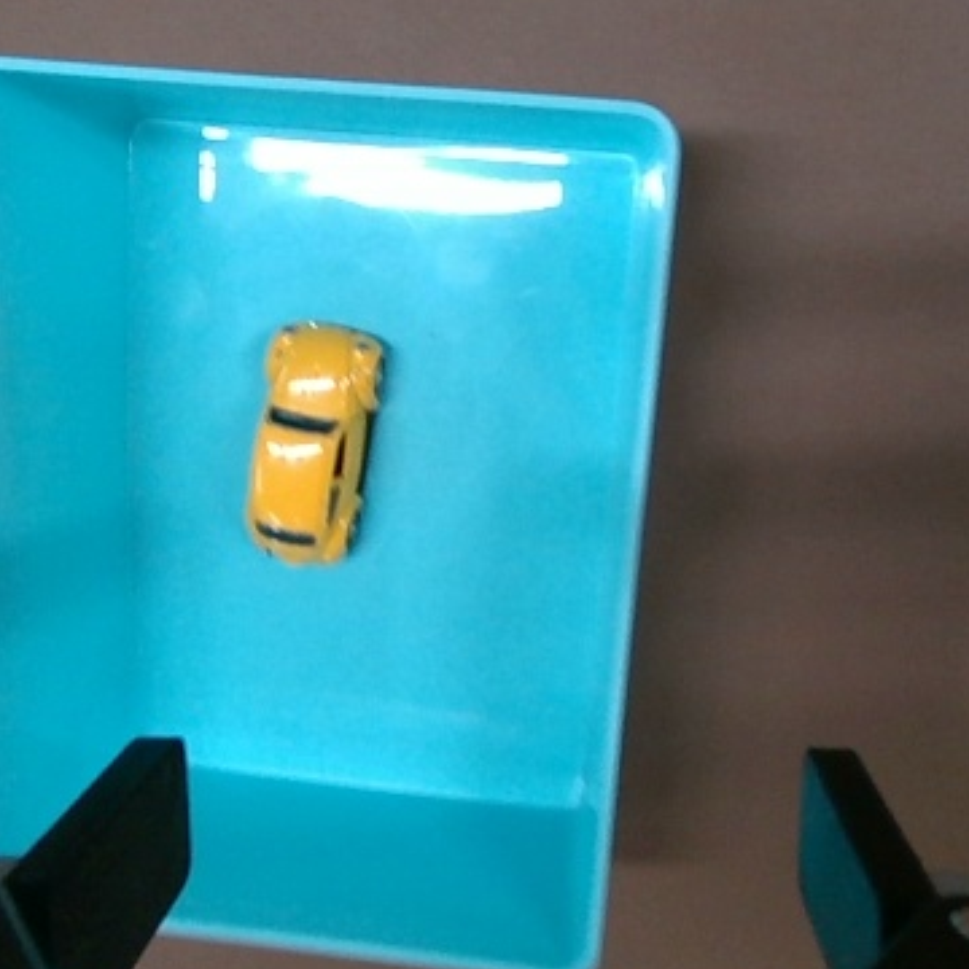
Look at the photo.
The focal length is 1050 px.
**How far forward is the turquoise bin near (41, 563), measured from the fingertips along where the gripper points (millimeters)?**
Around 239 mm to go.

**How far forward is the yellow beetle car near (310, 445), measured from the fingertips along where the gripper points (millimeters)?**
Around 268 mm to go.

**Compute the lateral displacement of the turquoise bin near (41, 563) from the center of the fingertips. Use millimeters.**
That's 193 mm left.

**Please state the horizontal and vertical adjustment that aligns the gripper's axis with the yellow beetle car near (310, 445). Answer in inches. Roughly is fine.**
The gripper should go 4 in left and 1 in up.

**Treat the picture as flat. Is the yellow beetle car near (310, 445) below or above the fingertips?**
The yellow beetle car near (310, 445) appears above the fingertips in the picture.

